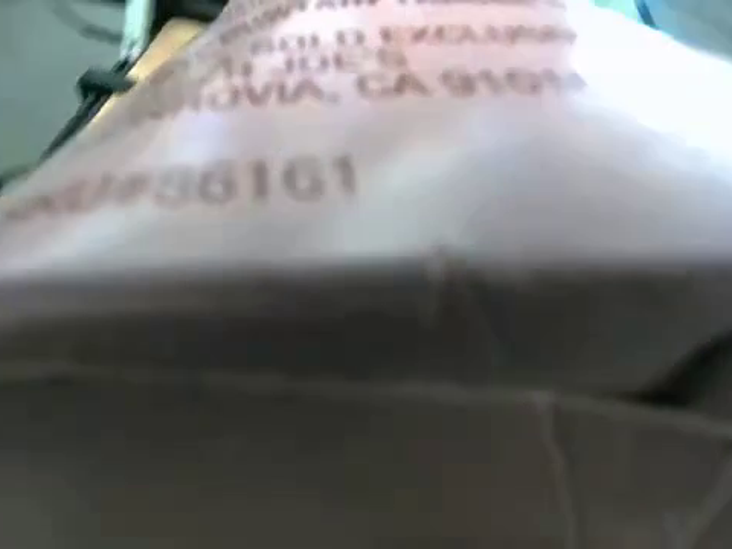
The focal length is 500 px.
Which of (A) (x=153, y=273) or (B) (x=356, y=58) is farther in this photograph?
(B) (x=356, y=58)

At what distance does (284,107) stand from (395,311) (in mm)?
30

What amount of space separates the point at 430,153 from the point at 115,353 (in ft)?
0.13

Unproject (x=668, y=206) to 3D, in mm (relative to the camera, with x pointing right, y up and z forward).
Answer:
(30, 7, 53)

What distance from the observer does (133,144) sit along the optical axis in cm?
5.8

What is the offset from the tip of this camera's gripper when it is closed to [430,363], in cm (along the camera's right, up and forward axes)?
(0.7, 1.0, -5.9)

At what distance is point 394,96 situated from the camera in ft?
0.20

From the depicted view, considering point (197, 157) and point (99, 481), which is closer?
point (99, 481)

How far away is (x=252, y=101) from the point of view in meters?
0.06

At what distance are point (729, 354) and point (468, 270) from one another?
26 mm

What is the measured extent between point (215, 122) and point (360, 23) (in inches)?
1.14

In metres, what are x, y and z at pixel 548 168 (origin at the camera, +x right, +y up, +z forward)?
(0.019, 0.011, 0.054)

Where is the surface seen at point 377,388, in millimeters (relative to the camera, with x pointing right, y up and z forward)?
(1, -12, 50)

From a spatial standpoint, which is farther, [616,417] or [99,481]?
[616,417]

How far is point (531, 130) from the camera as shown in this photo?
0.190 feet

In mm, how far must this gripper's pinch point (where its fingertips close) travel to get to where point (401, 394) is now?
59

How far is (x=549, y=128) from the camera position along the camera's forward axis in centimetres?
5.8

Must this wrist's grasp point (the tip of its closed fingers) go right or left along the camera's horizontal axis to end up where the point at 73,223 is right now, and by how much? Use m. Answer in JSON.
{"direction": "left", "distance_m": 0.030}

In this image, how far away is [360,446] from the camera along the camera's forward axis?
5.2cm

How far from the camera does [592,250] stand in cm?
4.9

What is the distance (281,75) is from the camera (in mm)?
65

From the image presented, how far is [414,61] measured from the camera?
0.07 metres

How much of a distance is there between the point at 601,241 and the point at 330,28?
1.93 inches
